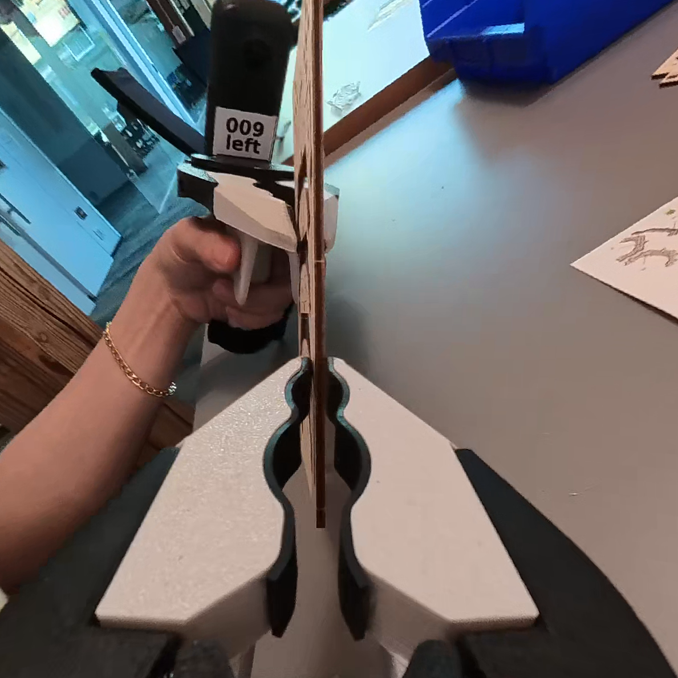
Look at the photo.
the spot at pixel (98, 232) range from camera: 486.6 cm
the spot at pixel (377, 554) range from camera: 6.9 cm
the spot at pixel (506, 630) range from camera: 5.9 cm
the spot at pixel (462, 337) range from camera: 26.1 cm
